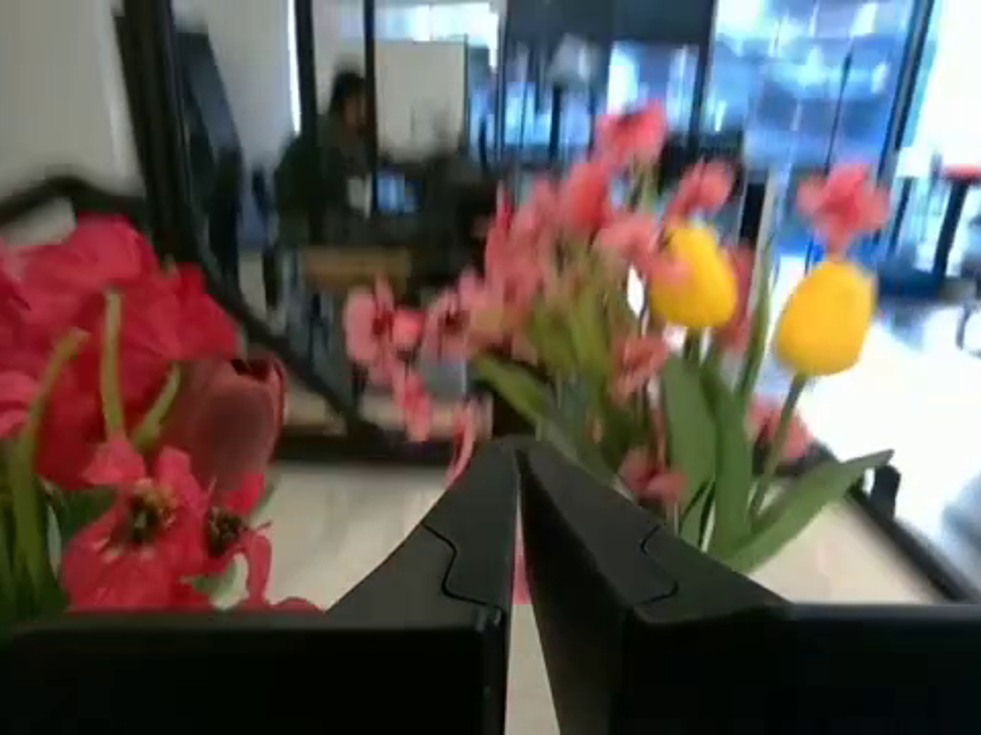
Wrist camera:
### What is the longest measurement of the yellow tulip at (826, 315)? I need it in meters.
0.044 m

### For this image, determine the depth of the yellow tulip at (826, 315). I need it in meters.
0.246 m

